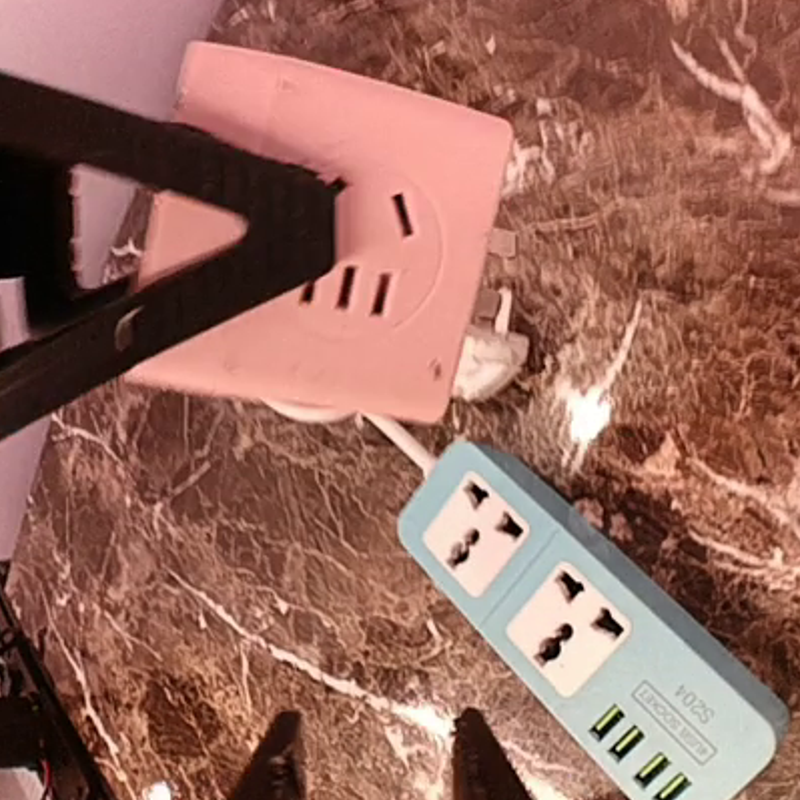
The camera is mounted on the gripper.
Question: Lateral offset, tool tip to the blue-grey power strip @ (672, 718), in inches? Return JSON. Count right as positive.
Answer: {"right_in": 3.5}

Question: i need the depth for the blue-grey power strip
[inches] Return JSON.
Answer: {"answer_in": 7.0}

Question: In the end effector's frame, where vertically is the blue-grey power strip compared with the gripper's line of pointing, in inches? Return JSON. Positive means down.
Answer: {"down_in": 3.1}

